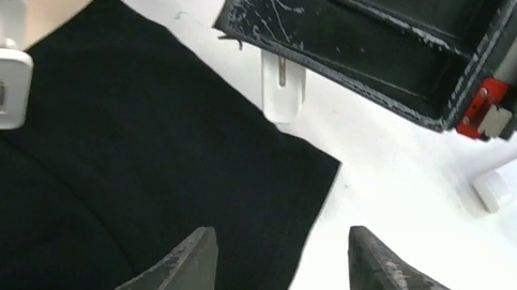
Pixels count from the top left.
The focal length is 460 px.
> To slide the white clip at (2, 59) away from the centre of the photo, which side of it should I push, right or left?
Right.
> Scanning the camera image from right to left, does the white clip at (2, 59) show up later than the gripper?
Yes.
